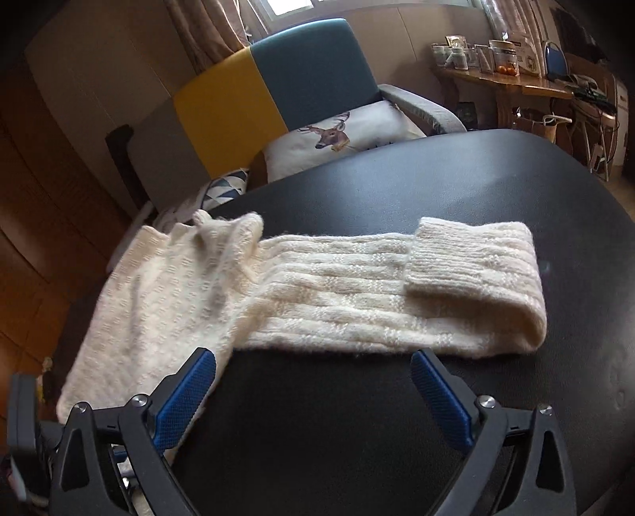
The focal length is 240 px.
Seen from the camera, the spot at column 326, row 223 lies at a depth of 29.0 cm.
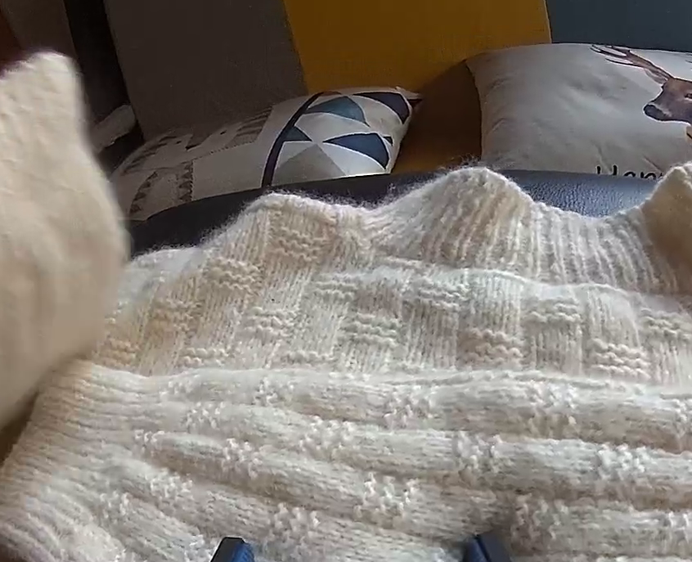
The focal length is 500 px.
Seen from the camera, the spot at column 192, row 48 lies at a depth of 80.4 cm.
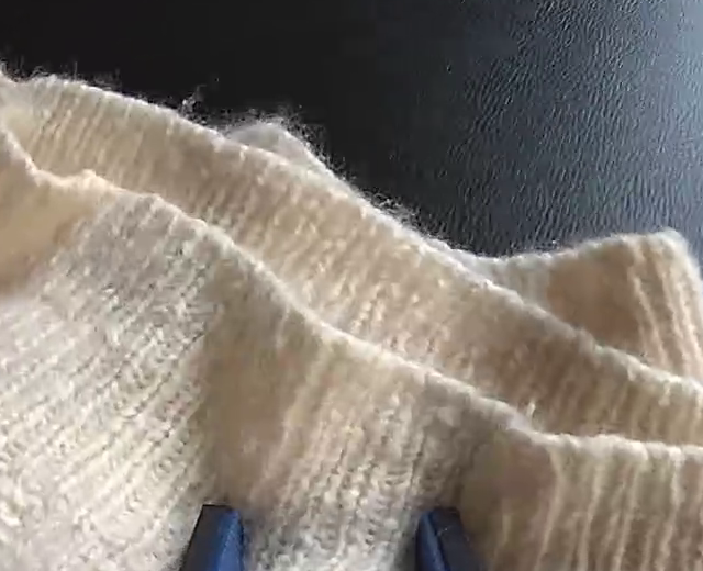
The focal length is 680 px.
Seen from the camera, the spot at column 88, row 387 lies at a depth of 12.6 cm.
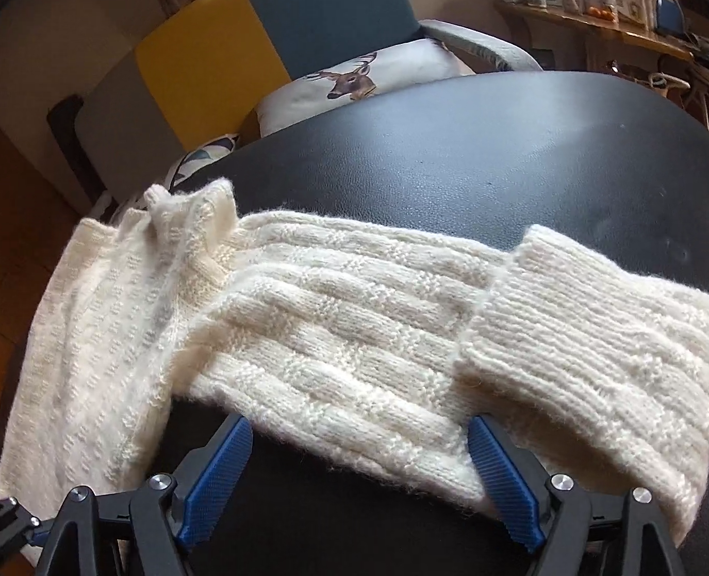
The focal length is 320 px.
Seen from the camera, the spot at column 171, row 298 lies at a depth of 19.7 cm.
